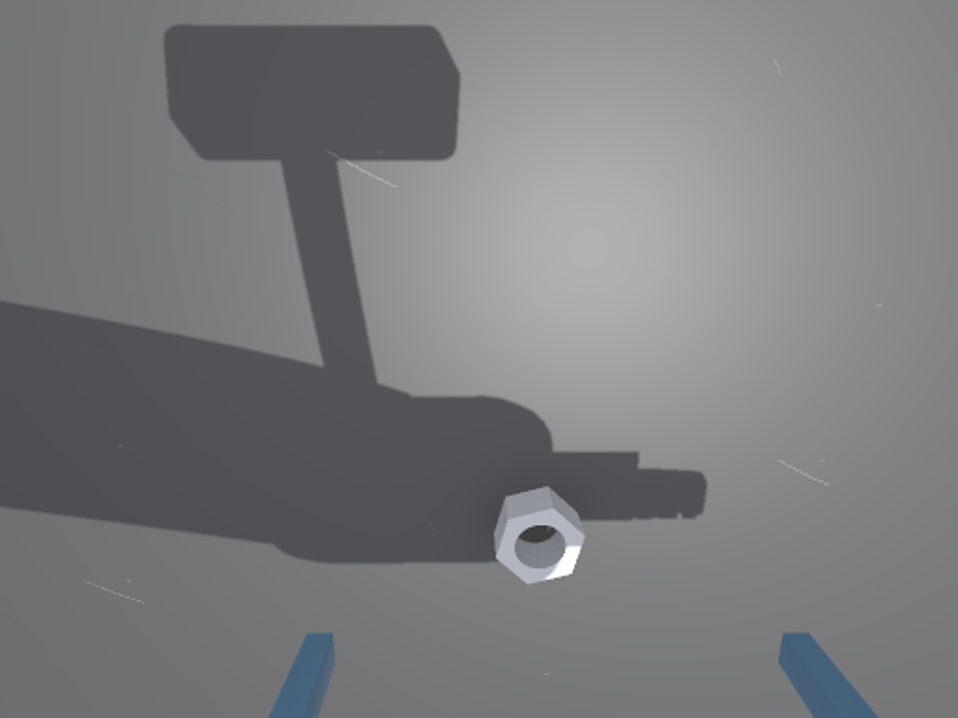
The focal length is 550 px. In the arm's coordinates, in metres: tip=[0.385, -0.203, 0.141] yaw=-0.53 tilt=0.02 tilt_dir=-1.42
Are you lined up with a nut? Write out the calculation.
Nut: pixel (545, 552)
Where the gripper would land: (532, 515)
Gap right in the image ≈ 0.005 m
Gap up in the image ≈ -0.010 m
Image right, in the arm's axes = (cos(yaw), sin(yaw)) = (cos(-0.53), sin(-0.53)) = (0.863, -0.506)
Image up, in the arm's axes = (-sin(yaw), cos(yaw)) = (0.506, 0.863)
Move = gap right × image right + gap up × image up = 0.005 × (0.863, -0.506) + (-0.010) × (0.506, 0.863) = (-0.001, -0.011) m
Target = tip + move = (0.385, -0.203) + (-0.001, -0.011) = (0.384, -0.214) m
Length of the move = √((-0.001)² + (-0.011)²) = 0.011 m
Lined up (within 0.02 m)? 0.011 < 0.02, so yes
